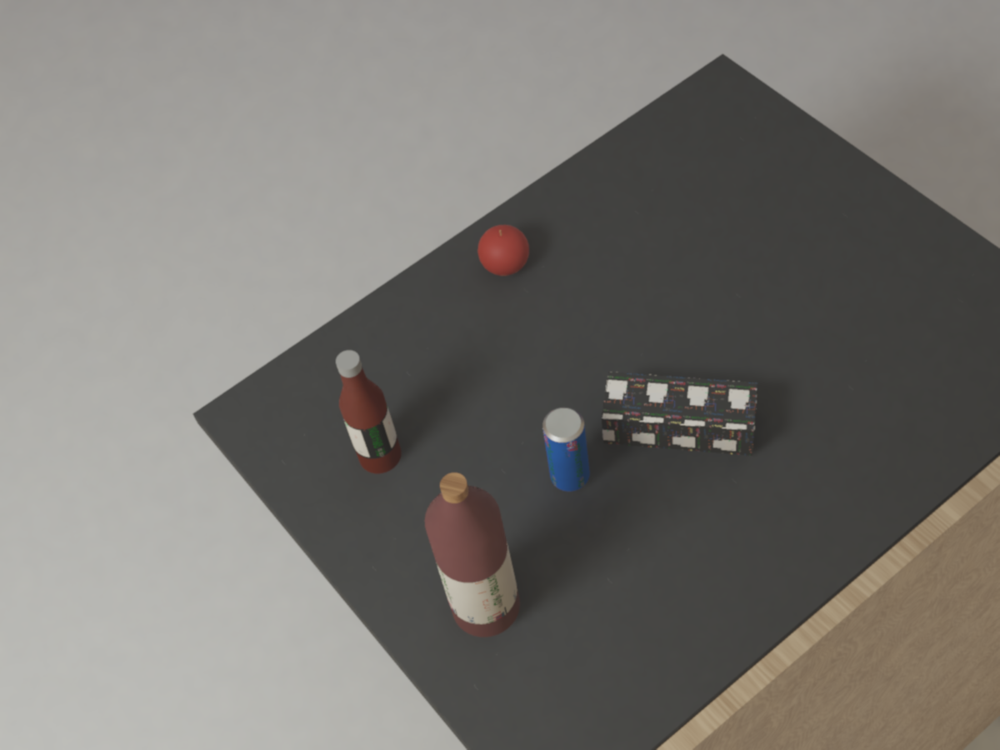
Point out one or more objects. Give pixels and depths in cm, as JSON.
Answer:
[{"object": "can", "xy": [567, 448], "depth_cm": 180.2}]

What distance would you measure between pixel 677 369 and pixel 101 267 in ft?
5.251

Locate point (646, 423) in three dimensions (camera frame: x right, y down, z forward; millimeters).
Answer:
(194, 65, 1874)

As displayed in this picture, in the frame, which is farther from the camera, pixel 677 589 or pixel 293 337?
pixel 293 337

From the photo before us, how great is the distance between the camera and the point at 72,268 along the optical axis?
3.110 metres

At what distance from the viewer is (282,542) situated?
2660mm

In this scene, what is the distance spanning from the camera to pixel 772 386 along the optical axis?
1957 mm

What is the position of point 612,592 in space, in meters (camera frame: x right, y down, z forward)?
(0.145, 0.278, 1.807)

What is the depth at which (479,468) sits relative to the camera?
1.932 metres

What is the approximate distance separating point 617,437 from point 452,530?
1.317 ft

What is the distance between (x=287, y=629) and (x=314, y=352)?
700mm

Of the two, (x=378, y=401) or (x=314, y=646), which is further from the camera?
(x=314, y=646)

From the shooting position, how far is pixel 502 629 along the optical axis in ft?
5.861

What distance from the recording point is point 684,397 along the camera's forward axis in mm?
1884

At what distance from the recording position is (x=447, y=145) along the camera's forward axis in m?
3.199

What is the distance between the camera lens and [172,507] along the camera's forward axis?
273.1 cm

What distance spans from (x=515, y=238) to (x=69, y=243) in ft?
4.806

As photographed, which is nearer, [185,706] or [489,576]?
[489,576]
